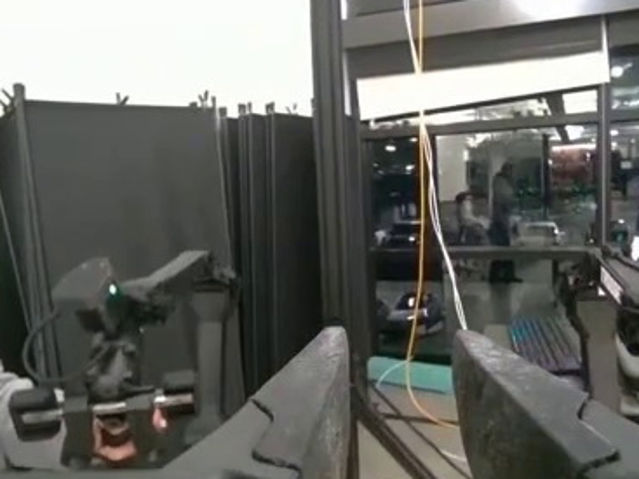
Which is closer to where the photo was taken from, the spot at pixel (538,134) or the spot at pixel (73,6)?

The spot at pixel (73,6)

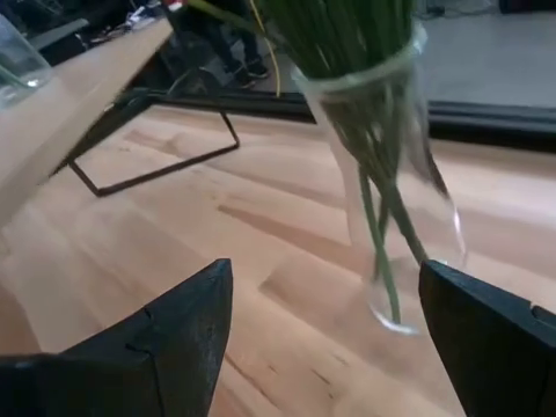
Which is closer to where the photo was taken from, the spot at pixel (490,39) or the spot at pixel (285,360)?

The spot at pixel (285,360)

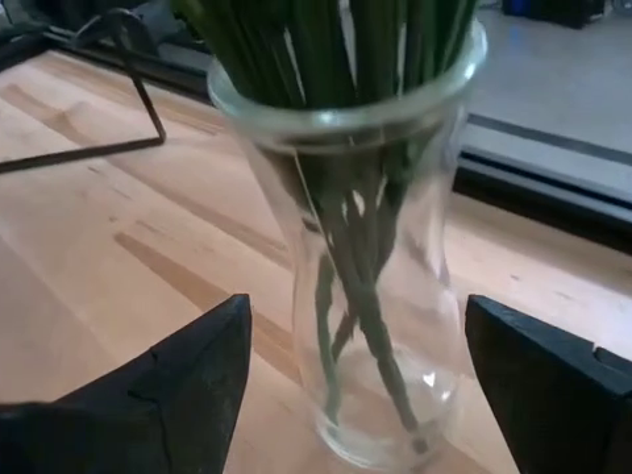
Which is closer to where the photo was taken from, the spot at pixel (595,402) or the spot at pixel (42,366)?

The spot at pixel (595,402)

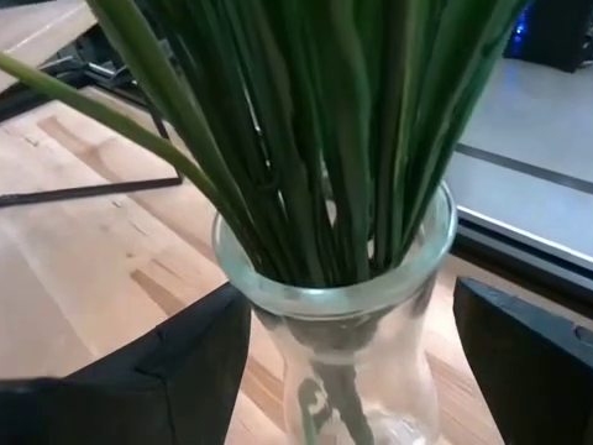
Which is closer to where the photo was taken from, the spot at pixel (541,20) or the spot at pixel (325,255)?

The spot at pixel (325,255)

